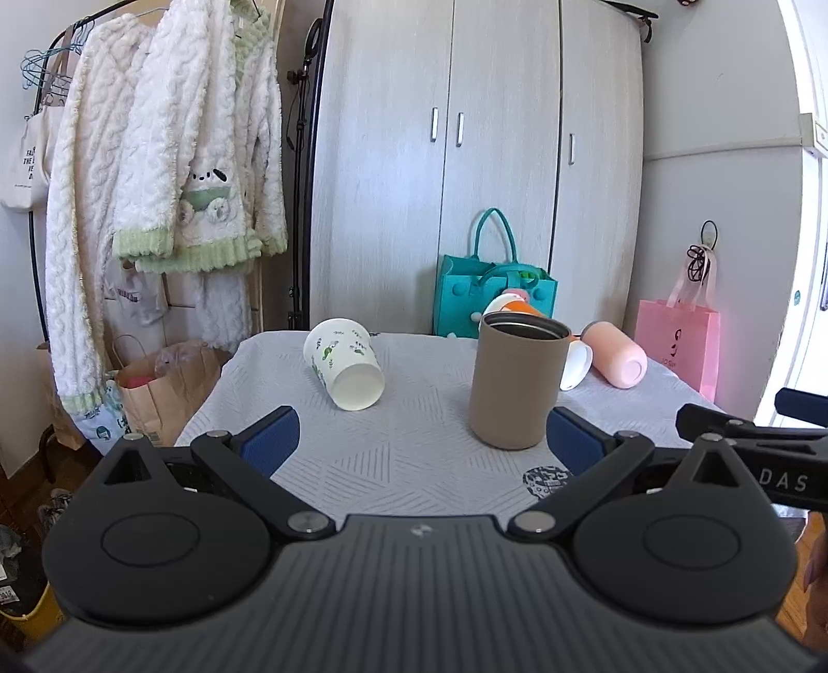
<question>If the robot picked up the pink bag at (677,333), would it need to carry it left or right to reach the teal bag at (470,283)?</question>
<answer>left</answer>
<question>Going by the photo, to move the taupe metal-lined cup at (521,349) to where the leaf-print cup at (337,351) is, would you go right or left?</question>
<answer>left</answer>
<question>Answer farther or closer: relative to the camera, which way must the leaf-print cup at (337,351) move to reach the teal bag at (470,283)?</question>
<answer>farther</answer>
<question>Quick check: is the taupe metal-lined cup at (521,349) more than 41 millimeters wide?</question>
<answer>Yes</answer>
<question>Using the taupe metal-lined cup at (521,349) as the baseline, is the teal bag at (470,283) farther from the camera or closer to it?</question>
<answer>farther</answer>
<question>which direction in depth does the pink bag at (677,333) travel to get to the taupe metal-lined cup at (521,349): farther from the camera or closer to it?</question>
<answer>closer</answer>
